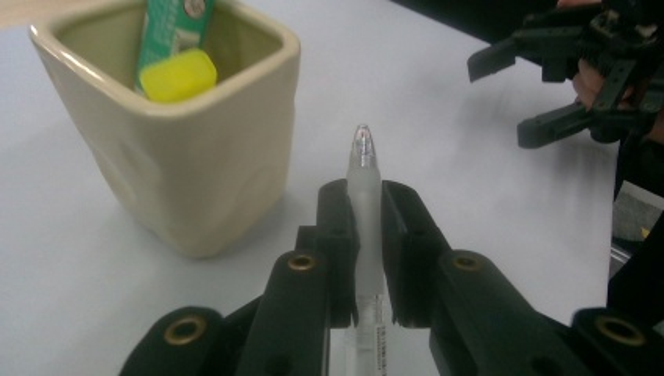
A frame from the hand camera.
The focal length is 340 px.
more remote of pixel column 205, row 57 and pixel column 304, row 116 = pixel column 304, row 116
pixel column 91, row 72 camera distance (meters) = 0.111
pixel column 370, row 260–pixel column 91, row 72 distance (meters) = 0.108
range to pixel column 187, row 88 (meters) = 0.113
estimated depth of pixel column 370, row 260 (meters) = 0.091
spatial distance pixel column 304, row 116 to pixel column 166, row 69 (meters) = 0.177
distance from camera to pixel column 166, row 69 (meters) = 0.111
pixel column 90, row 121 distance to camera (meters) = 0.130
